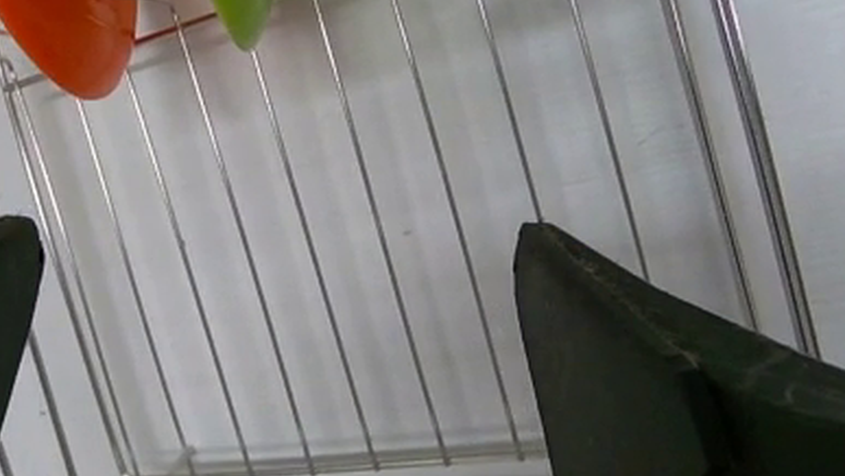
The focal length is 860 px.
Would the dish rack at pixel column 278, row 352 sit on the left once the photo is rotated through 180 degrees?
no
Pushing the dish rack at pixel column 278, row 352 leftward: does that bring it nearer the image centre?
no
